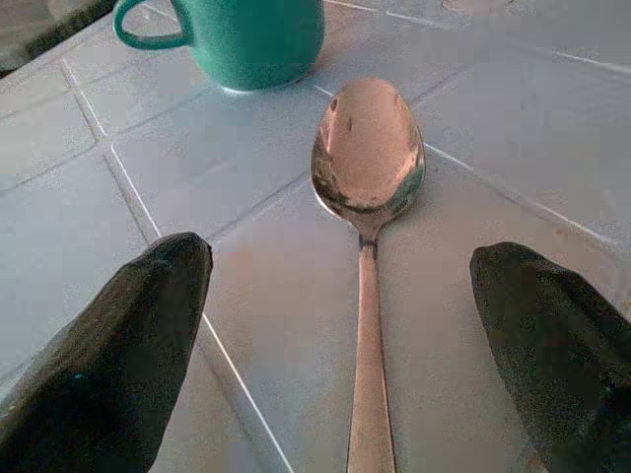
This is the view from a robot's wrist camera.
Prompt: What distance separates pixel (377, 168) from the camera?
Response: 134 millimeters.

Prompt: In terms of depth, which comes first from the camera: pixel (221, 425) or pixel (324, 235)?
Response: Pixel (221, 425).

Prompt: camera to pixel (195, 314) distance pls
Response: 90 millimeters.

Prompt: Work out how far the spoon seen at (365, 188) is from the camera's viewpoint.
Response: 133 millimeters.

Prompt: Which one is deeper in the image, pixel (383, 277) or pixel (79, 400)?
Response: Pixel (383, 277).

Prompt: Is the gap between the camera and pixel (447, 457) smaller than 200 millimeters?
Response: Yep.

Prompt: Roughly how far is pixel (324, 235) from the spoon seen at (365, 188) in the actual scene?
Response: 21 millimeters.

